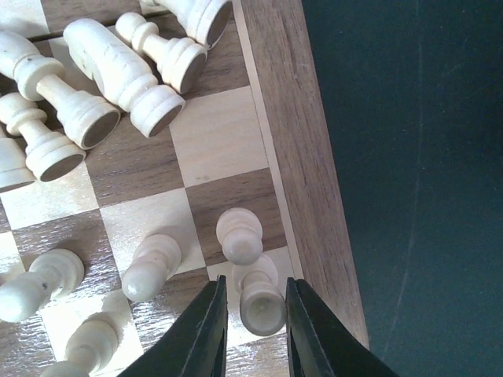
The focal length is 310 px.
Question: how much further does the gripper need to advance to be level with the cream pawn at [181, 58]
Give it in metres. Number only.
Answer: 0.025

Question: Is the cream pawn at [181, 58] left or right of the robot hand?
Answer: left

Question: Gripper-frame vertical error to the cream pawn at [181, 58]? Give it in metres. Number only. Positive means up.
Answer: 0.067

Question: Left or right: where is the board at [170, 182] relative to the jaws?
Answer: left

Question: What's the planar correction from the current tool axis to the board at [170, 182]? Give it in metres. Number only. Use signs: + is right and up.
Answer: [-0.031, 0.027]

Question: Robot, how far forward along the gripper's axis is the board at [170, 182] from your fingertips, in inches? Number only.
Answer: 1.0

